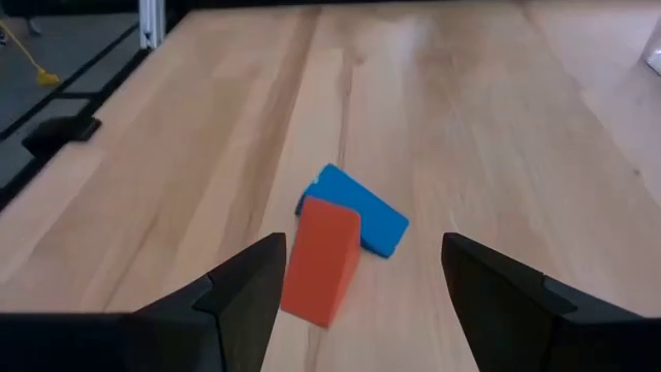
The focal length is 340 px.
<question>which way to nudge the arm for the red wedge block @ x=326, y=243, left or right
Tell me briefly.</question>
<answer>The red wedge block @ x=326, y=243 lies to the gripper's left.</answer>
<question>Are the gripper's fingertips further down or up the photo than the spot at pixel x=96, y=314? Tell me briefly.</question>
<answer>The gripper's fingertips are further up in the photo.</answer>
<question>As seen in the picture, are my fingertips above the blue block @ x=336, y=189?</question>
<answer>No.</answer>
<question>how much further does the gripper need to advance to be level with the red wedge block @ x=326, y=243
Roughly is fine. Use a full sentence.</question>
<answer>In the pointing direction, the distance still to close between the jaws and the red wedge block @ x=326, y=243 is 4 centimeters.</answer>
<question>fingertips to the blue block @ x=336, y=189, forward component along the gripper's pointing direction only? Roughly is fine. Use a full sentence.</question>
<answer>The forward distance from the fingertips along the tool axis to the blue block @ x=336, y=189 is 8 centimeters.</answer>
